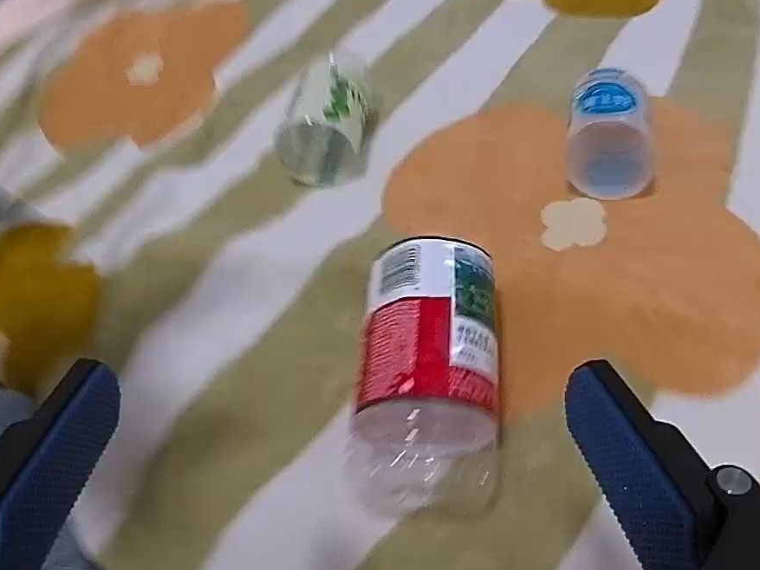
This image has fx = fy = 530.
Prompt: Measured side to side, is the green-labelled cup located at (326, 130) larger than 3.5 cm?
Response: yep

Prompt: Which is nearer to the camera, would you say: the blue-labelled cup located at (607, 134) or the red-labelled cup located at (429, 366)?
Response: red-labelled cup

